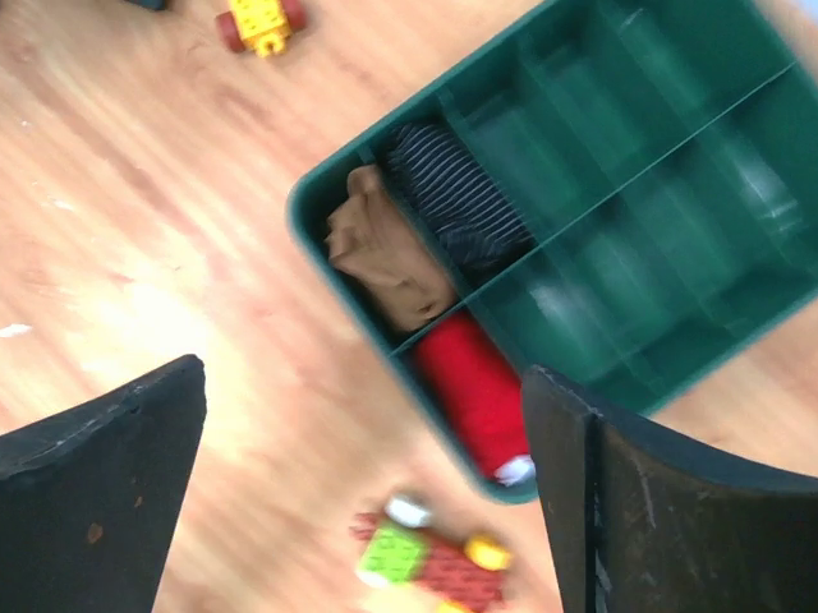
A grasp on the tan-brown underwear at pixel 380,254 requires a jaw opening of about 4.9cm.
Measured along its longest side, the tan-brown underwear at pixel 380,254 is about 9.0cm.
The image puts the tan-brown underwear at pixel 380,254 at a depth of 33.7cm.
